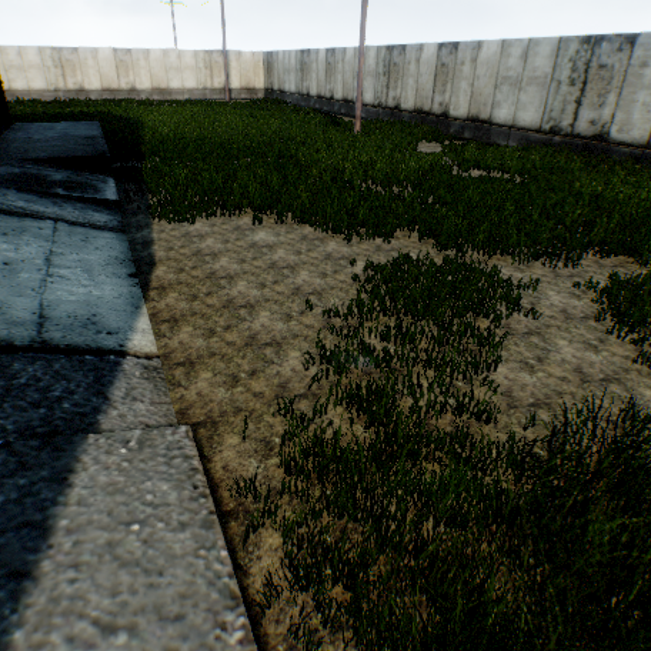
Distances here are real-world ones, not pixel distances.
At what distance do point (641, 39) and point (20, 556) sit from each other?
56.2 ft

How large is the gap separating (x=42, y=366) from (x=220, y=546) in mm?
2562

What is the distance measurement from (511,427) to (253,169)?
32.2 feet

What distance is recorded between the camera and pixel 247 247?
26.0 feet

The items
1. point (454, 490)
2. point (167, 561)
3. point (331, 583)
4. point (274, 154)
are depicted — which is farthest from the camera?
point (274, 154)

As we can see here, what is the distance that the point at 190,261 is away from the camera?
7295mm

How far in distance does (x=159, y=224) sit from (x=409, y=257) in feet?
16.3

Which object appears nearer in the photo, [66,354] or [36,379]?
[36,379]

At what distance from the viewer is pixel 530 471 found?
3.72 meters

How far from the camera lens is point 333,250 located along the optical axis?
7.92m

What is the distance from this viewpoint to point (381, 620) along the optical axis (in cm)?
249

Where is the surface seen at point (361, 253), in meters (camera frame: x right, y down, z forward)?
(0.61, -1.27, 7.84)

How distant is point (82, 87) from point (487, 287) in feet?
123

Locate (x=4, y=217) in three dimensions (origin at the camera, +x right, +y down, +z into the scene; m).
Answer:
(-5.31, -1.80, 7.18)

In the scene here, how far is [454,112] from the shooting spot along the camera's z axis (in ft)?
63.0

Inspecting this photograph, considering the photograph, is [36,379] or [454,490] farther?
[36,379]

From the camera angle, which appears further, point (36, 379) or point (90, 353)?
point (90, 353)

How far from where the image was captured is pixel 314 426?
4.20m

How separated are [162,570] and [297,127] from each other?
64.6ft

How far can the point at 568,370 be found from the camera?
5099 mm

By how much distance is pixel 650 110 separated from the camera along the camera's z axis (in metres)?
12.8

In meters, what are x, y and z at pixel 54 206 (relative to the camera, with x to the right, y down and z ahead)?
(-5.28, -2.34, 8.49)

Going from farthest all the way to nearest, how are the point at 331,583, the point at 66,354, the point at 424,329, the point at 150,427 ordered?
the point at 424,329 → the point at 66,354 → the point at 150,427 → the point at 331,583
